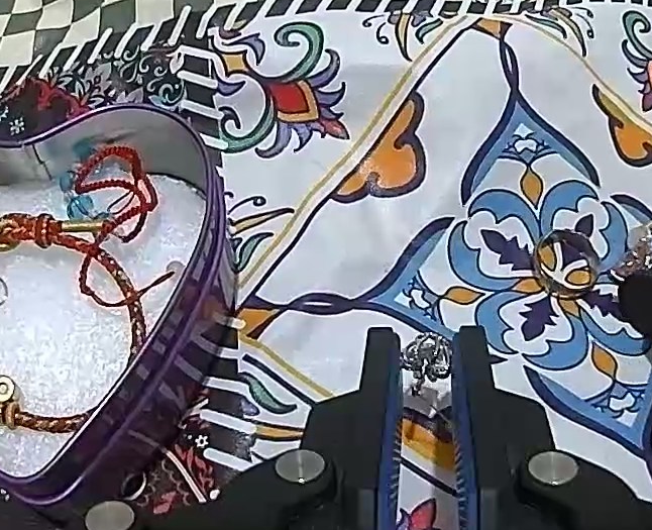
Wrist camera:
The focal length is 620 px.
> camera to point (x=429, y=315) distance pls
0.163 meters.
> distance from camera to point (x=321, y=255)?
0.170 meters.
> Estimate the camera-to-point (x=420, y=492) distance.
0.137 meters.
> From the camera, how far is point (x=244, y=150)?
0.188 meters.
